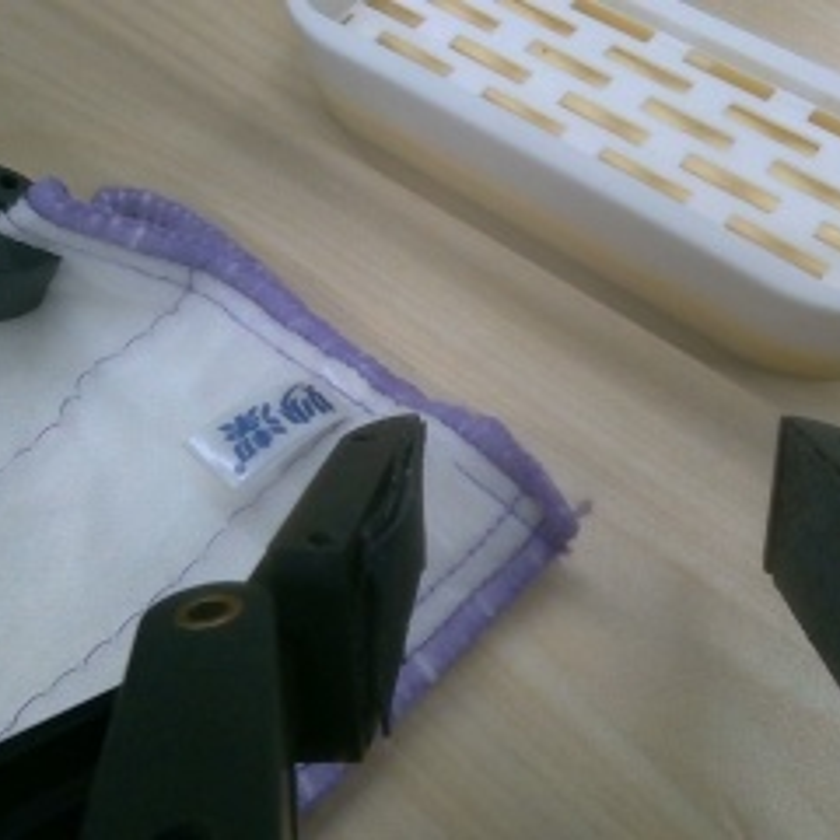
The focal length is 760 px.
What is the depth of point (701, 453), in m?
0.149
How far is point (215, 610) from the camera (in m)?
0.066
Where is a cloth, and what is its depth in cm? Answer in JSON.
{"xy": [12, 505], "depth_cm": 14.5}
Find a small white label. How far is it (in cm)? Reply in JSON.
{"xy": [267, 428], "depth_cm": 14.3}
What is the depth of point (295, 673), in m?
0.068
